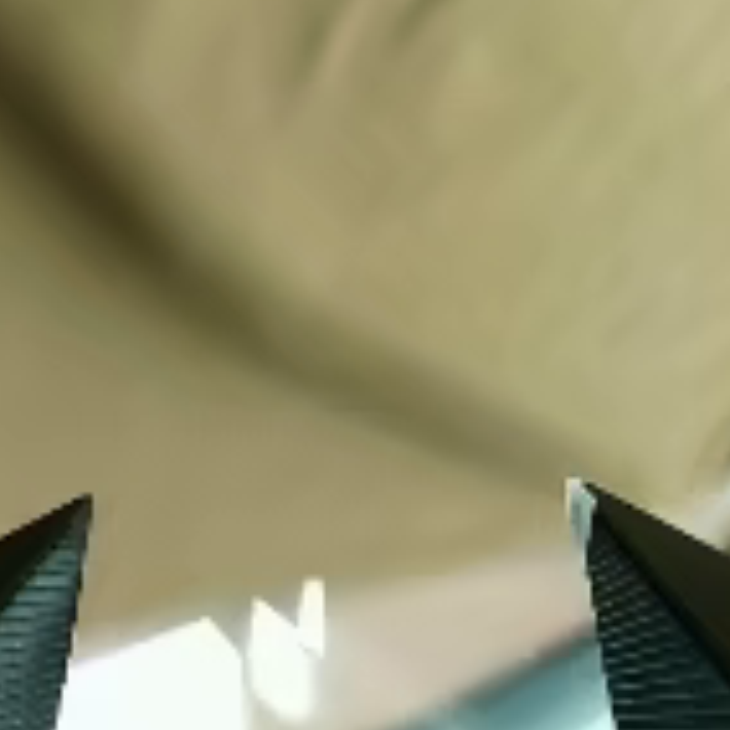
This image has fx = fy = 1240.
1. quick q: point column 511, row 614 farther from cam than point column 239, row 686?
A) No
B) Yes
B)
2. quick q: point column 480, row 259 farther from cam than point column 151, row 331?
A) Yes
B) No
A)
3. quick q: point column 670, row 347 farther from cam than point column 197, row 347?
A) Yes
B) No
A)
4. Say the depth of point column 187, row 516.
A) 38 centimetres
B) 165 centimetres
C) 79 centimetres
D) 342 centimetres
A)
